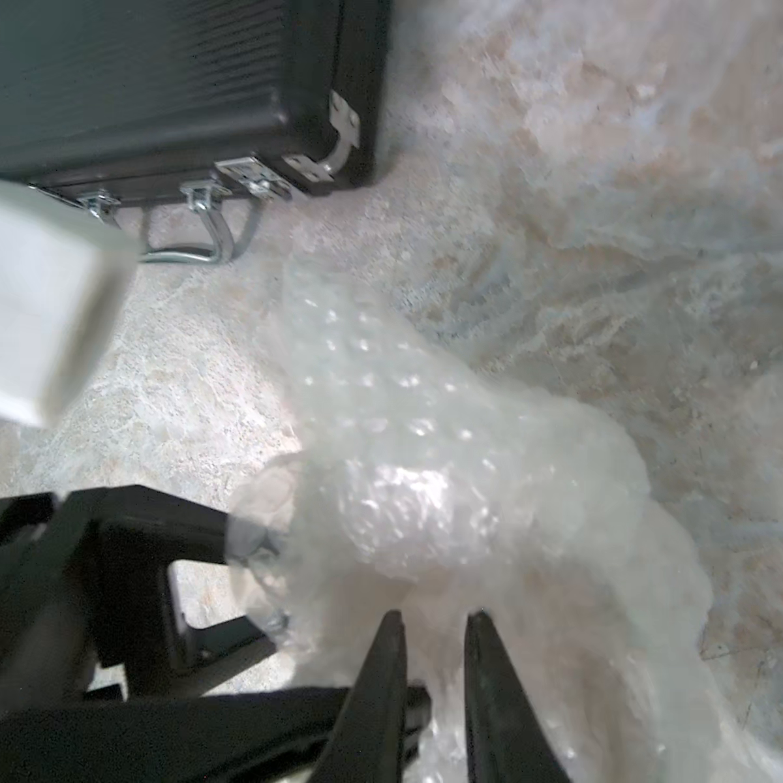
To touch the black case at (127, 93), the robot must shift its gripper 6.2 in to the left, 4.5 in up and 8.0 in forward.
